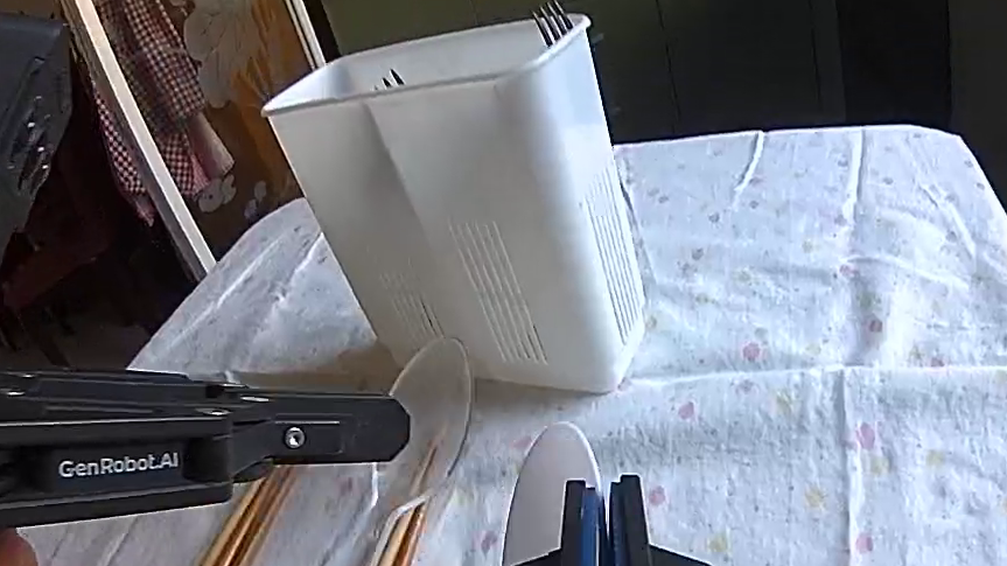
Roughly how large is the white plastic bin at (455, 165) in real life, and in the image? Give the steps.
Actual size ≈ 16.4 cm
Edges: (420, 40), (493, 378)
Size in pixels = √((493 − 420)² + (378 − 40)²) = 346 px
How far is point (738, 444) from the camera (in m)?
0.288
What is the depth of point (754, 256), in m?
0.384
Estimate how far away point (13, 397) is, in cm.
9.8
